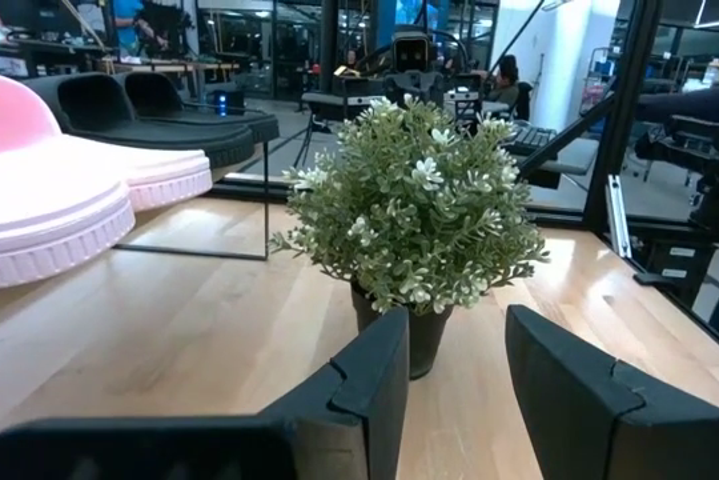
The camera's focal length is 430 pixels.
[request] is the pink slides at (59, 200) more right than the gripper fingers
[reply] No
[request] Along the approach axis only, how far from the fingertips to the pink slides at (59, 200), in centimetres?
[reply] 7.4
